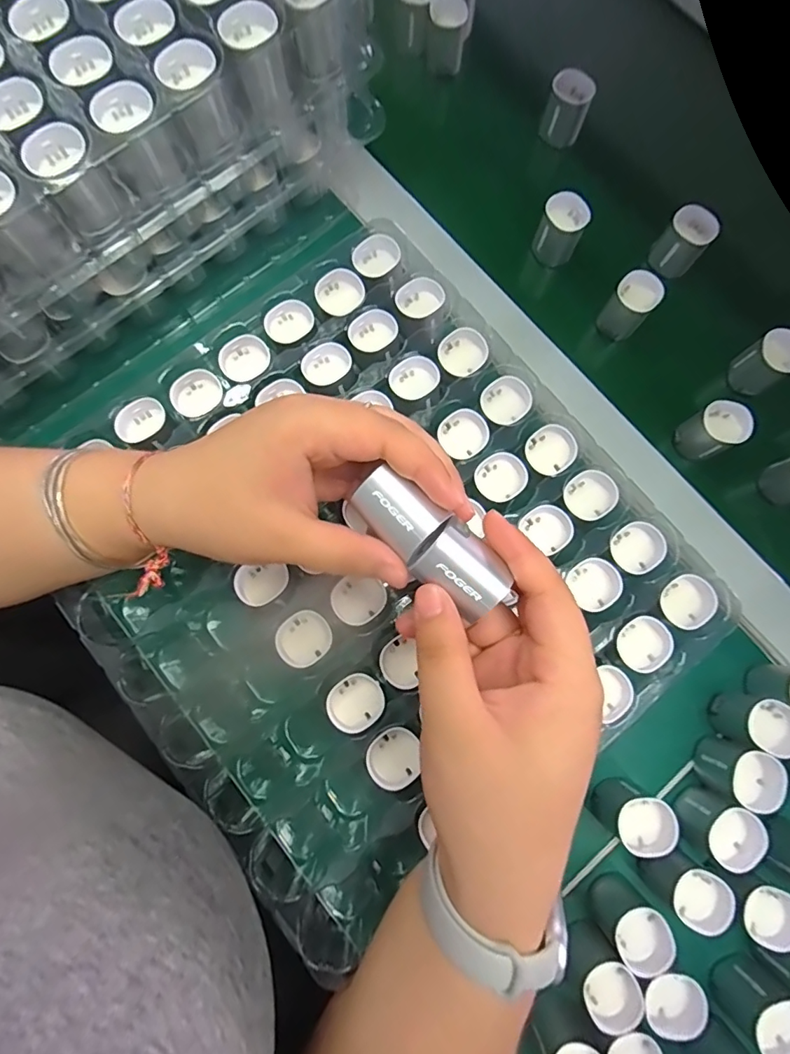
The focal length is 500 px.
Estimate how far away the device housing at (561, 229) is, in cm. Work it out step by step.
Endpoints: (578, 194), (540, 264)
Actual size ≈ 5.7 cm
Size in the image = √((578 − 540)² + (264 − 194)²) = 80 px
Distance from the camera = focal length × actual size ÷ size in the image = 500 × 5.7 ÷ 80 = 35.6 cm
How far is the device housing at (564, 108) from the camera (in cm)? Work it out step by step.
Endpoints: (581, 70), (550, 146)
Actual size ≈ 6.2 cm
Size in the image = √((581 − 550)² + (146 − 70)²) = 82 px
Distance from the camera = focal length × actual size ÷ size in the image = 500 × 6.2 ÷ 82 = 37.8 cm
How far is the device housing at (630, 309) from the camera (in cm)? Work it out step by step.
Endpoints: (656, 275), (601, 334)
Actual size ≈ 5.6 cm
Size in the image = √((656 − 601)² + (334 − 275)²) = 81 px
Distance from the camera = focal length × actual size ÷ size in the image = 500 × 5.6 ÷ 81 = 34.6 cm
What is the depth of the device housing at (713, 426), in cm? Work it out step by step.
Endpoints: (673, 444), (752, 412)
Actual size ≈ 5.6 cm
Size in the image = √((752 − 673)² + (444 − 412)²) = 85 px
Distance from the camera = focal length × actual size ÷ size in the image = 500 × 5.6 ÷ 85 = 32.9 cm
